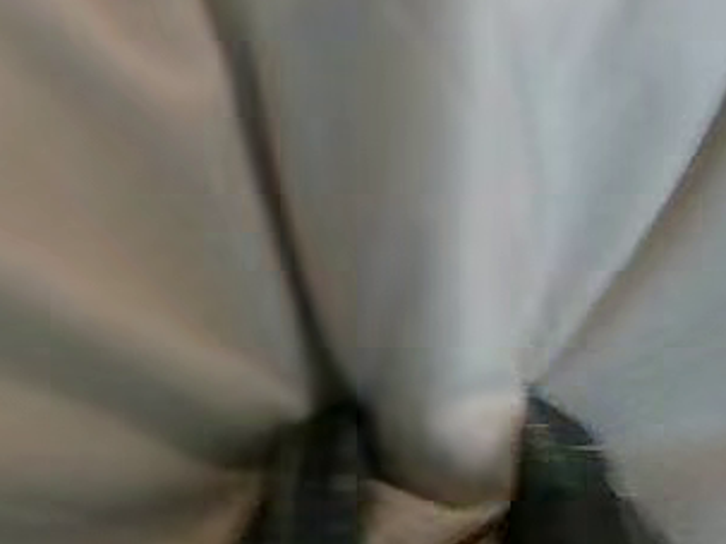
pixel x=303, y=77 depth:
9.5 cm
the fabric at x=430, y=430 depth estimate:
9.0 cm
the fabric at x=430, y=430 to pixel x=271, y=70 dist:
3.7 cm
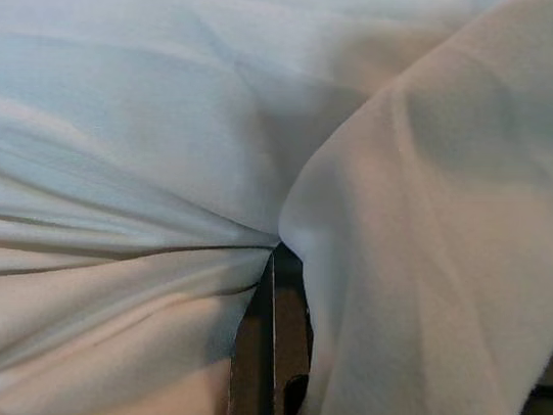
pixel x=526, y=206 depth:
6.4 cm
pixel x=135, y=101 depth estimate:
7.7 cm
the cloth at x=147, y=159 to pixel x=189, y=122 dist:
1.1 cm
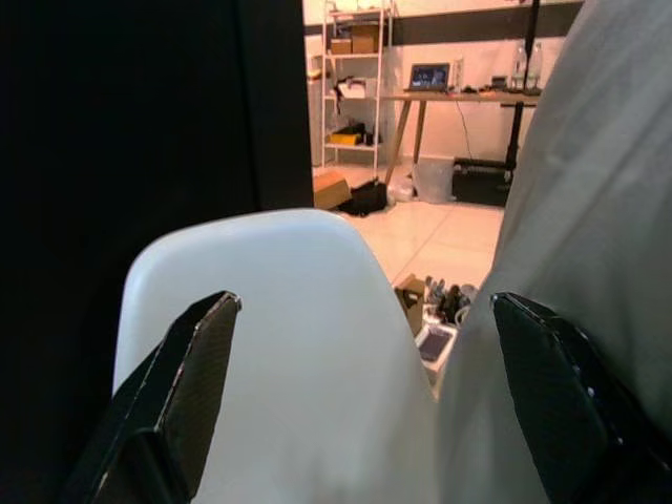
the pillow at x=588, y=210 depth:
9.5 cm
pixel x=648, y=48 depth estimate:
9.7 cm
pixel x=382, y=360 to the pillow at x=588, y=210 dist:
36.8 cm
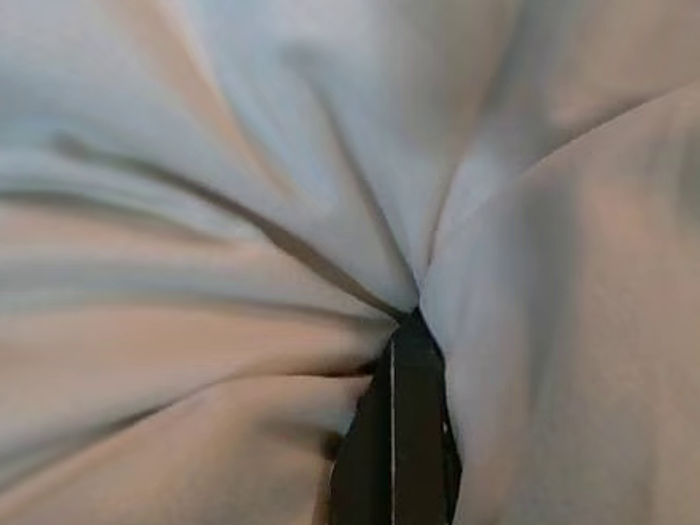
the pillow at x=199, y=194 depth:
8.7 cm
pixel x=161, y=26 depth estimate:
8.2 cm
pixel x=191, y=137 to the pillow at x=199, y=194 dist:
0.8 cm
